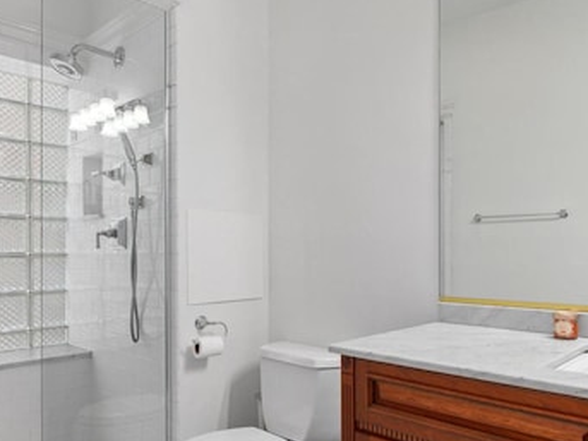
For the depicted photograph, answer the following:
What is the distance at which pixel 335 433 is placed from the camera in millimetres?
2027

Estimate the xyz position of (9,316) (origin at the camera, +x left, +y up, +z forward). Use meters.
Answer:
(1.39, -0.49, 2.82)

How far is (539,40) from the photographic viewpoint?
1.69 meters

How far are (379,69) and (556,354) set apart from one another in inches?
54.4

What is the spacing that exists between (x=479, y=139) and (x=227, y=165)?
1.19 metres

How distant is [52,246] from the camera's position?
274cm

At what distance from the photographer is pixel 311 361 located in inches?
80.4

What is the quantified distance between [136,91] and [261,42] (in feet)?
2.23

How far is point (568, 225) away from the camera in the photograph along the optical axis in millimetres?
1579

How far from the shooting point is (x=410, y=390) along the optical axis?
1271 mm

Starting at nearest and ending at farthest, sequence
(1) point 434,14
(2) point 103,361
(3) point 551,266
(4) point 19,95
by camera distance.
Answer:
1. (3) point 551,266
2. (1) point 434,14
3. (2) point 103,361
4. (4) point 19,95

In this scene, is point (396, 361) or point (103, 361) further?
point (103, 361)

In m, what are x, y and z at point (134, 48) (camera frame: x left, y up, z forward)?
(0.66, 0.73, 2.45)

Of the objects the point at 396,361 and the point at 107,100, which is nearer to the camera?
the point at 396,361

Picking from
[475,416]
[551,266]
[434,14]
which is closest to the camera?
[475,416]

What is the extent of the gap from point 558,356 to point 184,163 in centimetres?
171

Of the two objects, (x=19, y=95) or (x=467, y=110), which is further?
(x=19, y=95)

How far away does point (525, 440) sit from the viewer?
104 centimetres

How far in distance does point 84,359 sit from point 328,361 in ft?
3.56

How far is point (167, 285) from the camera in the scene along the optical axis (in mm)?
2366

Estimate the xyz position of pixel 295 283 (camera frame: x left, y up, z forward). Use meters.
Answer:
(-0.02, -0.31, 2.52)

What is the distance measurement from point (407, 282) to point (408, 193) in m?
0.36

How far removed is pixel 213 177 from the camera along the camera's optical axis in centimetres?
248
